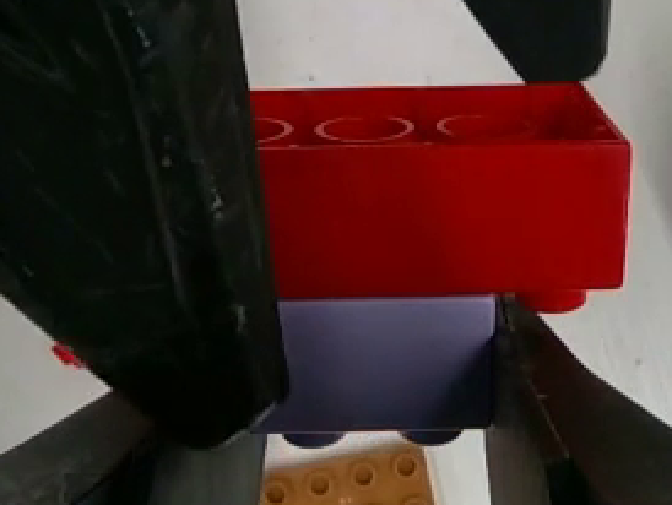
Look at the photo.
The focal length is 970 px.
Looking at this photo, is the spot at column 577, row 275 or the spot at column 656, row 77 farther from where the picture was taken?
the spot at column 656, row 77
Looking at this photo, is the spot at column 626, row 79 or the spot at column 423, row 435 farther from where the picture was taken?
the spot at column 626, row 79
Looking at this photo, is the spot at column 74, row 462 or the spot at column 376, row 285 farther from where the picture was taken?
the spot at column 376, row 285
Less than 6 cm between the lens and the spot at column 374, row 133? Answer yes or no.
no
How far would I have to move to get from the spot at column 577, row 275 to the spot at column 374, row 133 in a straight line in centimeters?
about 3.3 cm
What's the straight distance from the spot at column 626, row 79 over to the spot at column 74, row 462 in centimeters?
about 35.2 cm
